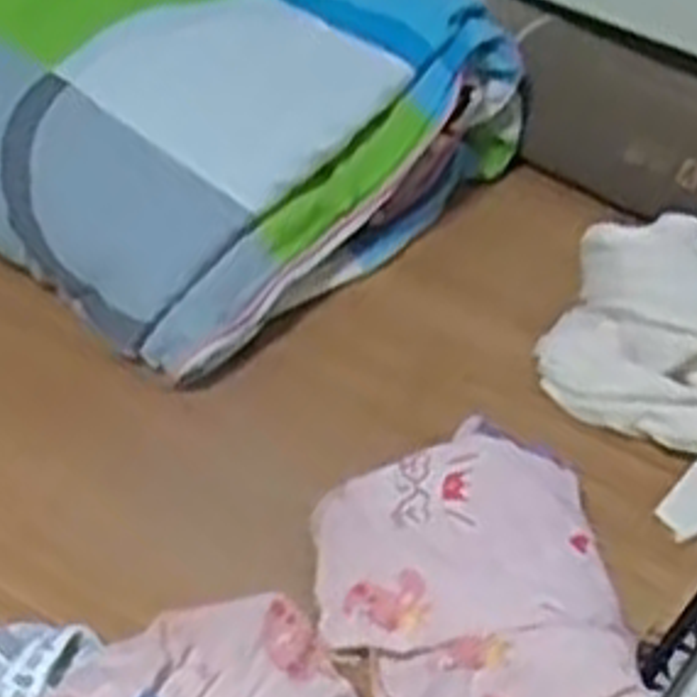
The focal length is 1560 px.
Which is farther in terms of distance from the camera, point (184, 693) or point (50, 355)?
point (50, 355)

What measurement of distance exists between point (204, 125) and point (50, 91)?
0.11 m

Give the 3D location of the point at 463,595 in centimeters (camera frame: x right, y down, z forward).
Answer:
(6.5, 14.0, 87.3)

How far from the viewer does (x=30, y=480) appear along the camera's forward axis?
938 millimetres

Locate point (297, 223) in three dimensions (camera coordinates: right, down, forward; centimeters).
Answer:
(-3.4, -8.2, 105.1)

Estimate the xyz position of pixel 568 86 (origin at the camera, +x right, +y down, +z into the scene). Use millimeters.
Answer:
(160, -189, 1140)

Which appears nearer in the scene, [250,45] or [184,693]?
[184,693]

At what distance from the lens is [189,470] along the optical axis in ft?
3.15

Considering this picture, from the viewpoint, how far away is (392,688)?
0.84 meters

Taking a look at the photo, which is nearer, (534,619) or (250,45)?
(534,619)

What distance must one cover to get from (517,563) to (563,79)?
1.369 feet

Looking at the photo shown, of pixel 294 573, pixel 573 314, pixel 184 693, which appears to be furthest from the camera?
pixel 573 314

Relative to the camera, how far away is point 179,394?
996 mm

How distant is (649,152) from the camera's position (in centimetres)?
113.2

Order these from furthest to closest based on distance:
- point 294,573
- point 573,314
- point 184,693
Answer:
point 573,314, point 294,573, point 184,693

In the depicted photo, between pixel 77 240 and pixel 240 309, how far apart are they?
0.380 feet

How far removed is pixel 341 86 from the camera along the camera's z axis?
42.15 inches

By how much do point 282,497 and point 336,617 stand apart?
0.367ft

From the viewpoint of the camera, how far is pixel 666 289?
0.99 metres

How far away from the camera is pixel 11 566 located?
0.91 meters

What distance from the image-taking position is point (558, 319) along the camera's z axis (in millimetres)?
1056

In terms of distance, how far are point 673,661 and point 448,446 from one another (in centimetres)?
18.6

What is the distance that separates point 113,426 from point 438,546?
217 millimetres
